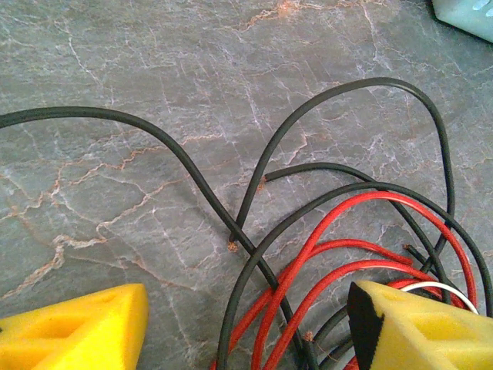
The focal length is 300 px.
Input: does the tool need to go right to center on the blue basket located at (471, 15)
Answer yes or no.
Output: Yes.
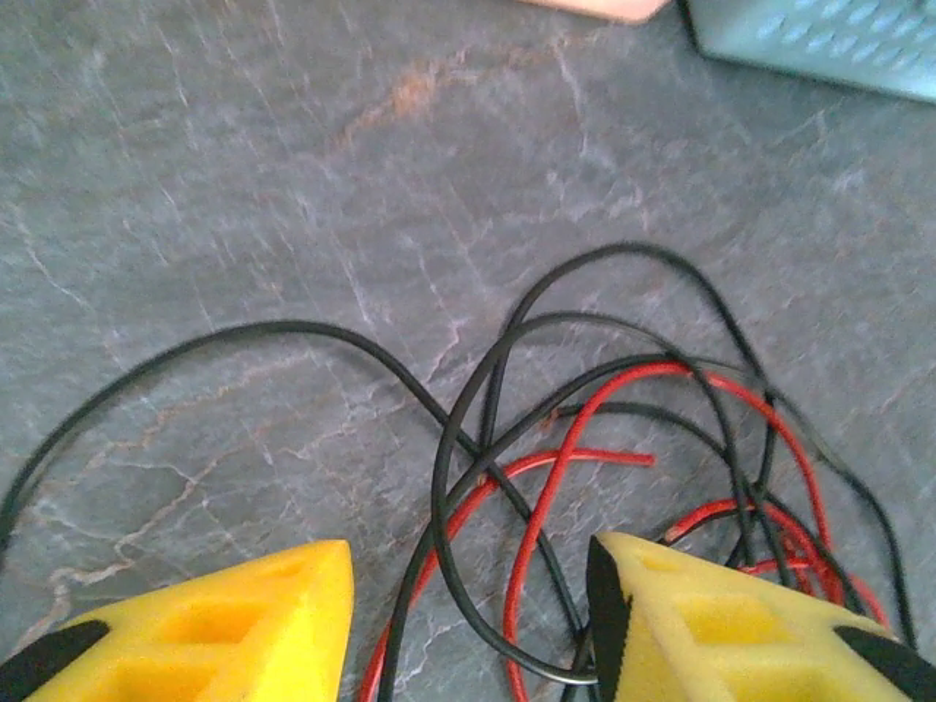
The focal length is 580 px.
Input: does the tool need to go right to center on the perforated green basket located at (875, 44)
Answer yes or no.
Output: Yes.
